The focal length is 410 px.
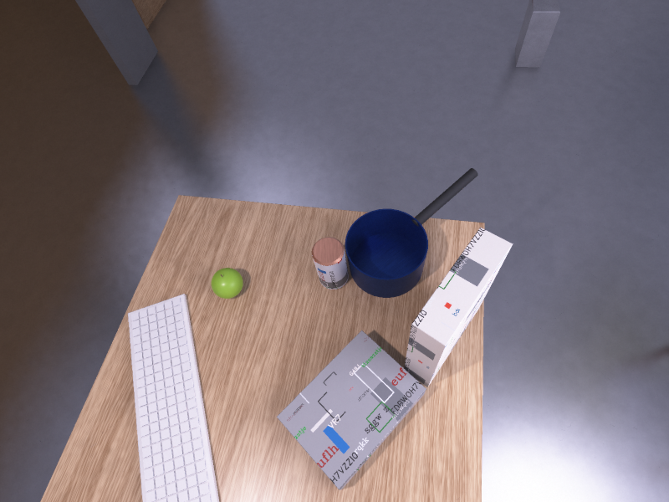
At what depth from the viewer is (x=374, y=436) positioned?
2.323 feet

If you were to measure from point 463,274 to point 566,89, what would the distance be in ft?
6.542

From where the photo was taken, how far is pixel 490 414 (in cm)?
139.6

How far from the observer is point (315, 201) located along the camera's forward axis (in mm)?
1922

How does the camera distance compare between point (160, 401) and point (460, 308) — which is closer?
point (460, 308)

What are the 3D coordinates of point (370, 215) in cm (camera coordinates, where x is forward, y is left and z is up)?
(89.6, -7.9, 7.7)

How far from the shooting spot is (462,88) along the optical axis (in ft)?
7.194

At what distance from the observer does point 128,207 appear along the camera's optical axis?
2024mm

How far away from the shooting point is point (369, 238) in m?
0.963

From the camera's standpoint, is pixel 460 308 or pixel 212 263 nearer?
pixel 460 308

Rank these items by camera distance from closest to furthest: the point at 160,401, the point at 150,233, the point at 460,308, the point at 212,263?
the point at 460,308 < the point at 160,401 < the point at 212,263 < the point at 150,233

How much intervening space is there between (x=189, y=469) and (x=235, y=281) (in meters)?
0.363

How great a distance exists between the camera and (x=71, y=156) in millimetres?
2248

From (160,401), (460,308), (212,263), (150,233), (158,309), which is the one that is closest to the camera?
(460,308)

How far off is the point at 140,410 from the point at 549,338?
1.356 meters

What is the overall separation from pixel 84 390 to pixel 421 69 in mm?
2239

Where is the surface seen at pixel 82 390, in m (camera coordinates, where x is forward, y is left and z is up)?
(1.587, 0.971, -0.536)

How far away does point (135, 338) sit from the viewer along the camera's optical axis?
2.902ft

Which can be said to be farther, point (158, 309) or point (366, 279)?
point (158, 309)

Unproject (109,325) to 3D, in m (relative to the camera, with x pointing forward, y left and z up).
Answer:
(1.712, 0.933, -0.311)

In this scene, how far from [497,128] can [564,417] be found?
4.361 ft

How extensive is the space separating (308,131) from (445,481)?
5.893 feet

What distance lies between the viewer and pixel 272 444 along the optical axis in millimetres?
767
